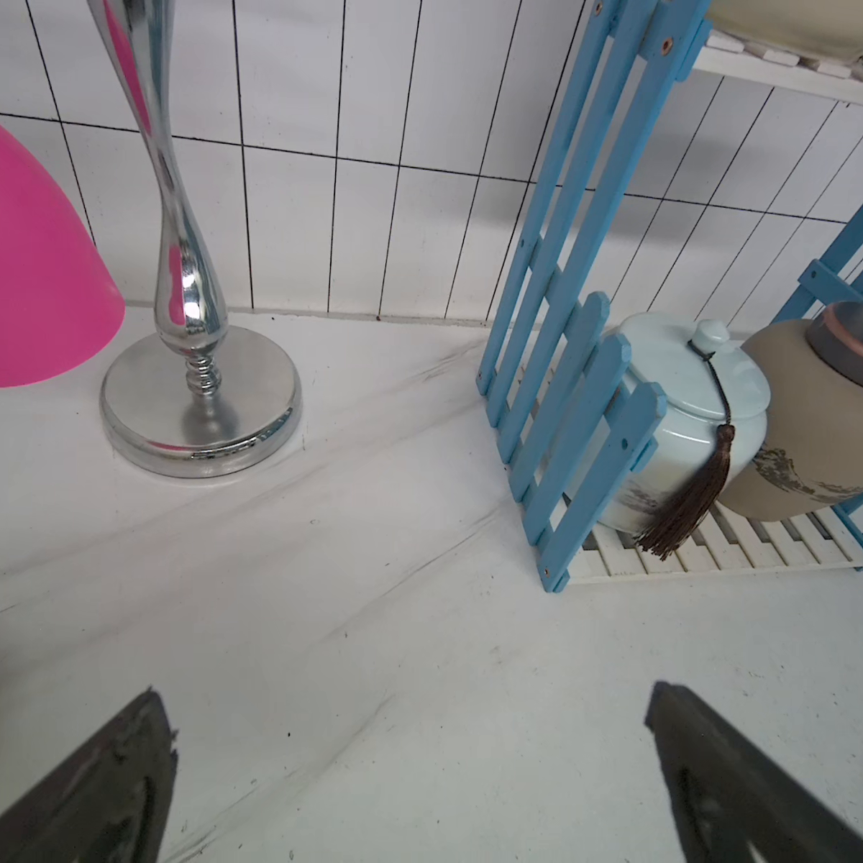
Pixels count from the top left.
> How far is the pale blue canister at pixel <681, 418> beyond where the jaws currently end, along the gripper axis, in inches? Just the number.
7.5
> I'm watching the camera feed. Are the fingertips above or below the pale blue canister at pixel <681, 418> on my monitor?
below
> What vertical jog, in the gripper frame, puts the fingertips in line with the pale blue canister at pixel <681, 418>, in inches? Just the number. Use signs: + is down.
1.2
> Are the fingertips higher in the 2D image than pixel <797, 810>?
yes
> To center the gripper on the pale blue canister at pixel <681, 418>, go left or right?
right
